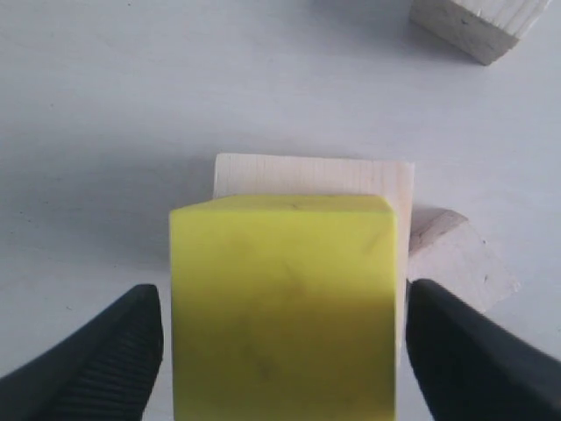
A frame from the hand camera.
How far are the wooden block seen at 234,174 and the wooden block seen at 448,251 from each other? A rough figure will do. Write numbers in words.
eleven centimetres
